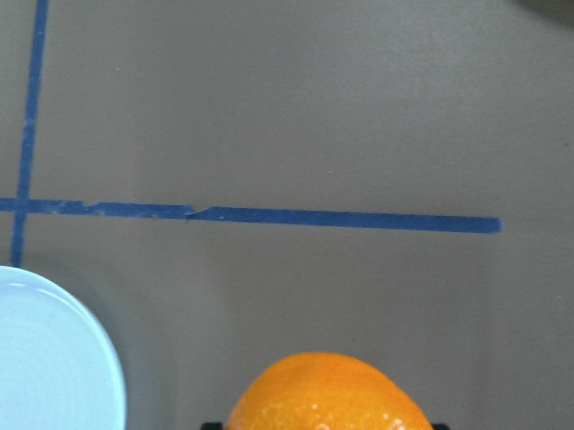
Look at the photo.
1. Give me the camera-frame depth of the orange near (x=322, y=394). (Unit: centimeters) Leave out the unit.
14.3
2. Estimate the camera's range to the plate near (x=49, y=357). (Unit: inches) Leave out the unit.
11.0
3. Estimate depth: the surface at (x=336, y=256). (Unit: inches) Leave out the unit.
10.5
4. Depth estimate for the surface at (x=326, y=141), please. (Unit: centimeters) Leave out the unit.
27.5
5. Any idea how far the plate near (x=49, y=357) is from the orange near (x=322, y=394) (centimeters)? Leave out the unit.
22.5
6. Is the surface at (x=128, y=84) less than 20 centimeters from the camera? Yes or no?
no
